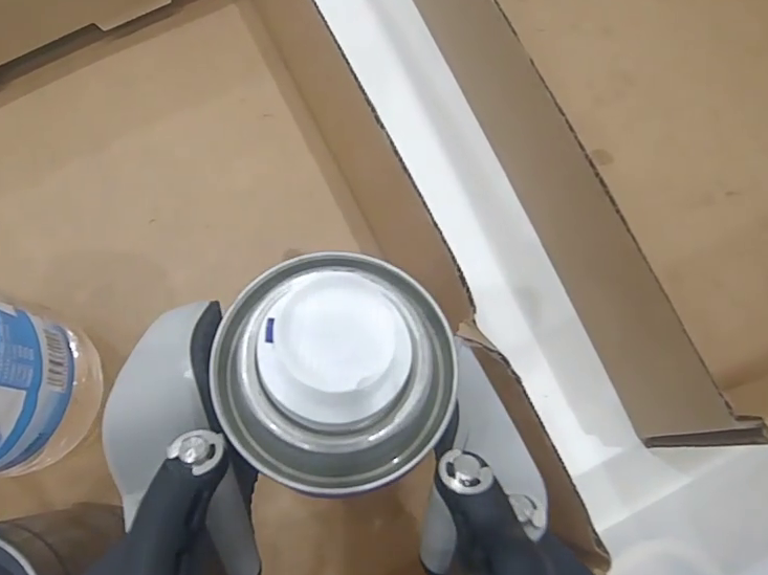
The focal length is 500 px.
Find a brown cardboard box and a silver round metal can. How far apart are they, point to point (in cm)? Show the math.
Brown cardboard box: pixel (717, 12), depth ≈ 22.3 cm
Silver round metal can: pixel (335, 360), depth ≈ 9.0 cm
Offset in the image plane ≈ 24.3 cm
Depth offset = 22.3 − 9.0 = 13.3 cm
Distance = √(offset in the image plane² + depth offset²) = √(24.3² + 13.3²) = 27.7 cm
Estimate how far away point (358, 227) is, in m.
0.21
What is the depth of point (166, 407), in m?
0.10
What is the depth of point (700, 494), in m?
0.18
